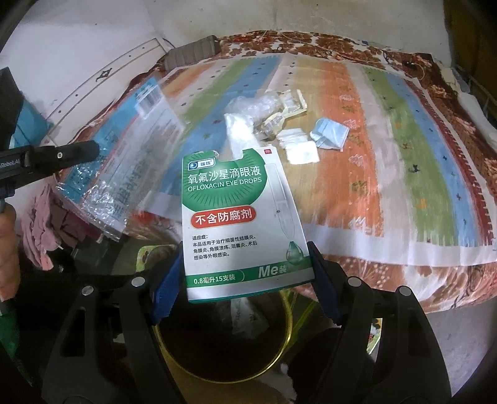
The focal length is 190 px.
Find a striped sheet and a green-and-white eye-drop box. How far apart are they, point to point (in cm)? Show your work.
Striped sheet: pixel (388, 155), depth ≈ 31.8 cm
Green-and-white eye-drop box: pixel (239, 224), depth ≈ 10.7 cm
Offset in the image plane ≈ 32.3 cm
Depth offset = 31.8 - 10.7 = 21.1 cm
Total distance = √(offset in the image plane² + depth offset²) = √(32.3² + 21.1²) = 38.6 cm
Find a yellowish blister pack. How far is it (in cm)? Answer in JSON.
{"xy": [292, 105], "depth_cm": 40.3}
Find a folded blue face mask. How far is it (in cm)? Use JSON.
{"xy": [329, 133], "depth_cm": 32.9}
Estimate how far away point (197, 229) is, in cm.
10.5
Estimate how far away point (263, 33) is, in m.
0.880
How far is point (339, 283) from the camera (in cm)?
7.3
